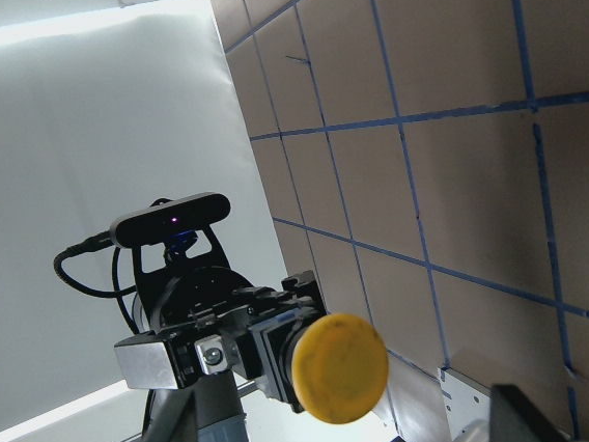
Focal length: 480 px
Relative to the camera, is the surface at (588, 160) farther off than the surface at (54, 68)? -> no
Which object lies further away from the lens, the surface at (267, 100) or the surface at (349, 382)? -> the surface at (267, 100)
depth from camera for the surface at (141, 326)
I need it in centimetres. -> around 39.6 centimetres
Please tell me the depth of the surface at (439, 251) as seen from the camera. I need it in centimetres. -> around 74.1 centimetres
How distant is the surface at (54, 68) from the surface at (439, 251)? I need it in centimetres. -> around 166.0 centimetres
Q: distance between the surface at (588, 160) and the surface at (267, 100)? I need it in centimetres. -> around 82.0 centimetres
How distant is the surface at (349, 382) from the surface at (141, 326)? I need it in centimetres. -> around 26.6 centimetres
